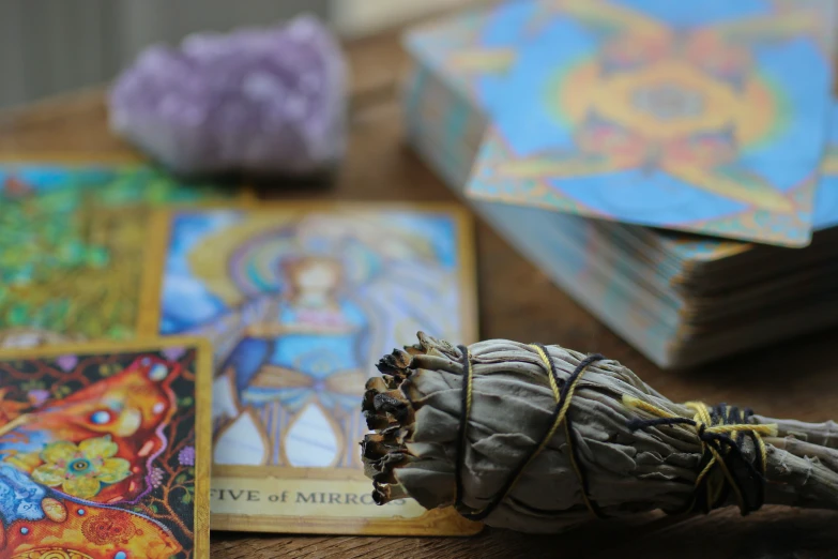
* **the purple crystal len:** 5.7 centimeters
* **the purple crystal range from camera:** 35.6 centimeters
